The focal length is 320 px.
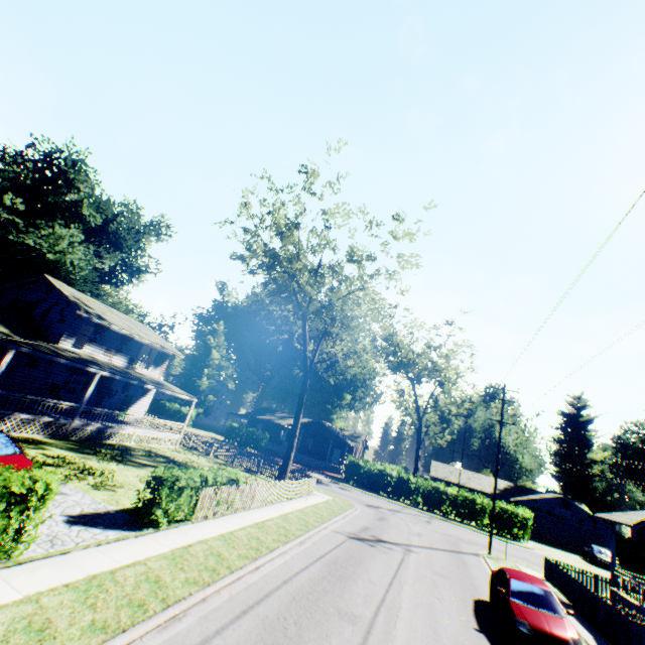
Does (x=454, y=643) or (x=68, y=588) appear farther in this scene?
(x=454, y=643)

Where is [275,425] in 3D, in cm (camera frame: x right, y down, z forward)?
(-836, 1842, 5750)

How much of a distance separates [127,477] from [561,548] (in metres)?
47.0

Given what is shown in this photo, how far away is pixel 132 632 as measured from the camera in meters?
5.98

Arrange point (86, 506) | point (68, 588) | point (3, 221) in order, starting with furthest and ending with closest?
1. point (3, 221)
2. point (86, 506)
3. point (68, 588)

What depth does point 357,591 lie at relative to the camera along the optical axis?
10695mm

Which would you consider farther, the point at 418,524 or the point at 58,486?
the point at 418,524

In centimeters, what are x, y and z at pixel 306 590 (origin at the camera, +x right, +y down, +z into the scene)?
(-47, 811, 977)

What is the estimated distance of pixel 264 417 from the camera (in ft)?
190

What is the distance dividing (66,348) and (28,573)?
20.9 m

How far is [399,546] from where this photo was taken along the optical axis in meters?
17.7

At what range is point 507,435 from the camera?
246 feet

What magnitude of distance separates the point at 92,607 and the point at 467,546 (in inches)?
961

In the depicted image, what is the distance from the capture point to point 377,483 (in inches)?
1517

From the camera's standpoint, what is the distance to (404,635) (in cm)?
884

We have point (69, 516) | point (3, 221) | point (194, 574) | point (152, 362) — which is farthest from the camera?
point (3, 221)

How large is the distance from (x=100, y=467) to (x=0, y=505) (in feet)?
36.3

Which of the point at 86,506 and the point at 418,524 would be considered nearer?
the point at 86,506

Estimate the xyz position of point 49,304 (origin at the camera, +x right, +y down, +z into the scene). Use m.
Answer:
(-21.34, -1.38, 25.25)

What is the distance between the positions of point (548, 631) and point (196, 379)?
5432 centimetres

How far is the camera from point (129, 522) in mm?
10797

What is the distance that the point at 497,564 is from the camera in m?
19.7

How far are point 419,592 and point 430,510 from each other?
2876 centimetres
